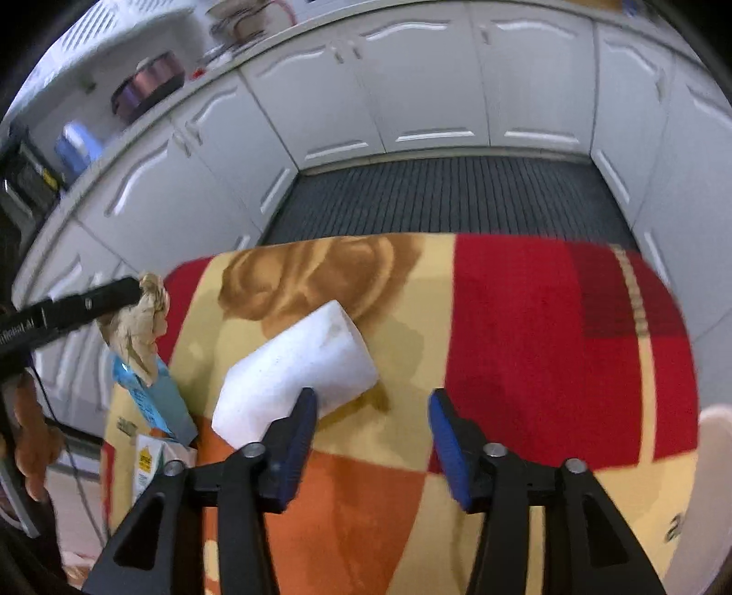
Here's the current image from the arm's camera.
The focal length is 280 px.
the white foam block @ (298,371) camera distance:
12cm
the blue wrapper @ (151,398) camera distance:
15cm
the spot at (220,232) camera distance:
87cm
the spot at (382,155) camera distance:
112cm
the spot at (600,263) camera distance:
14cm
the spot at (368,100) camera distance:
86cm
